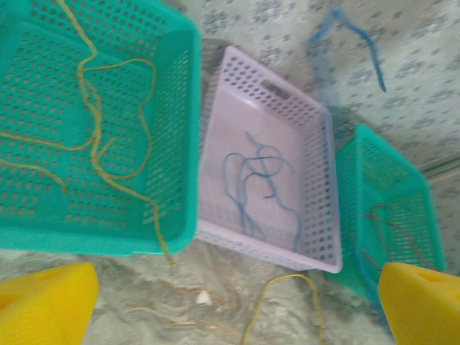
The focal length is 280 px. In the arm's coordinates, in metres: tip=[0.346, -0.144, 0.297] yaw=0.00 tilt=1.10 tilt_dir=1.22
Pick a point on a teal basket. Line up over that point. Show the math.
Teal basket: at (95, 219)
Spot straight below the gripper: (89, 320)
Gap right in the image: about -0.021 m (as if seen from straight overhead; perspective puts the point's pixel right of the landing spot)
Gap up in the image: about 0.106 m
Image right, in the arm's axes = (cos(yaw), sin(yaw)) = (cos(0.00), sin(0.00)) = (1.000, 0.000)
Image up, in the arm's axes = (-sin(yaw), cos(yaw)) = (0.000, 1.000)
Move = gap right * image right + gap up * image up = -0.021 * (1.000, 0.000) + 0.106 * (0.000, 1.000) = (-0.021, 0.106) m
Goal = tip + move = (0.346, -0.144) + (-0.021, 0.106) = (0.325, -0.038) m
Distance to move = sqrt((-0.021)^2 + 0.106^2) = 0.108 m
Lined up to begin with (within 0.02 m)? 0.108 >= 0.02, so no
